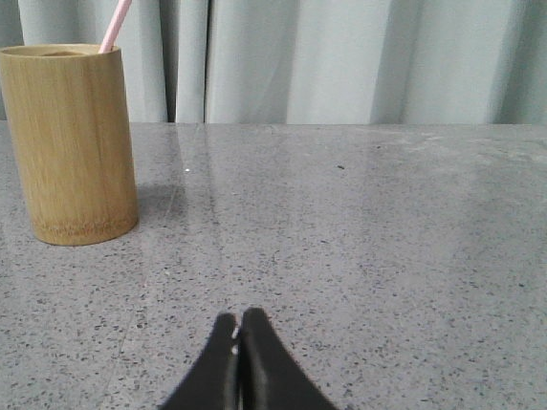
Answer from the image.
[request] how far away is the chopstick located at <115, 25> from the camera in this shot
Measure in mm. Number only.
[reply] 334
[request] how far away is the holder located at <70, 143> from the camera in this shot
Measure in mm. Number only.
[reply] 301
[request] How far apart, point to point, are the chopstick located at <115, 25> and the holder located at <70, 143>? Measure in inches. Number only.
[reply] 3.8
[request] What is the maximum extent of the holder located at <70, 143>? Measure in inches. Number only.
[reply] 5.6
